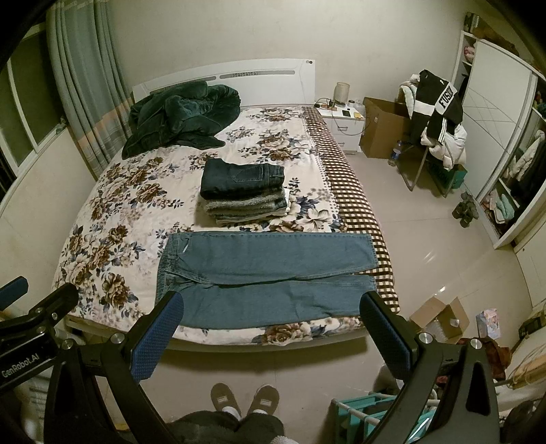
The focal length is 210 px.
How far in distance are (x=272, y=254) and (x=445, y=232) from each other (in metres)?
1.709

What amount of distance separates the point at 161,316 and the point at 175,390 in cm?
119.7

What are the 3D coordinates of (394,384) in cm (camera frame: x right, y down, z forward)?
(70.2, 86.1, 79.4)

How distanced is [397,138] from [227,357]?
7.680ft

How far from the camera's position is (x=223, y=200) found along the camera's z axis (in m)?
0.798

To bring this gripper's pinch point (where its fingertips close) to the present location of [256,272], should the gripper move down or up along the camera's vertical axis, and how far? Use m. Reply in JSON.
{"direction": "down", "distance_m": 0.109}

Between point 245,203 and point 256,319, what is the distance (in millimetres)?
430

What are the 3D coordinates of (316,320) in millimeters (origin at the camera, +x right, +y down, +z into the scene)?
(155, 302, 662)

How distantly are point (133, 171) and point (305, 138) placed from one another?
1.188 metres

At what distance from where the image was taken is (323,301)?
693mm

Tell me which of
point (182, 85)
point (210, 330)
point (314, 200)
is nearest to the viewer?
point (210, 330)

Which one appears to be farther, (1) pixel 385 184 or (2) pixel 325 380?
(1) pixel 385 184

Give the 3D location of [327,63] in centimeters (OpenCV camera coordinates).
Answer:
(53.8, -159.9, 147.3)

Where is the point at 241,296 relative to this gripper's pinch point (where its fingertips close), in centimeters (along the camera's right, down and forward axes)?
(-10.3, 19.1, 58.7)

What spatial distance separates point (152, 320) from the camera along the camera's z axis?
0.300ft

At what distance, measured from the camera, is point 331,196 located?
95.3 centimetres

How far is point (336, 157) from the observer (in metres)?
1.164

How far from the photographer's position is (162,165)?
116.7 cm

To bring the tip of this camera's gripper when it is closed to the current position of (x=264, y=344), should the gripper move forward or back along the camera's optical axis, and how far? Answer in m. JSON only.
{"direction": "forward", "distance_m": 0.525}

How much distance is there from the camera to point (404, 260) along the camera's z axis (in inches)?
50.83

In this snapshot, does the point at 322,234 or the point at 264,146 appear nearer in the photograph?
the point at 322,234

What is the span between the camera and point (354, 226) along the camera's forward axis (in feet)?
2.803

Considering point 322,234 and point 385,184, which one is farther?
point 385,184

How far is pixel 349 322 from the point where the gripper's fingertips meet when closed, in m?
0.653

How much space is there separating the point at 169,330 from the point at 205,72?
2.132m

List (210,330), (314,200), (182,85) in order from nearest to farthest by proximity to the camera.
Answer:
(210,330)
(314,200)
(182,85)

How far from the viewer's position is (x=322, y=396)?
82.1 cm
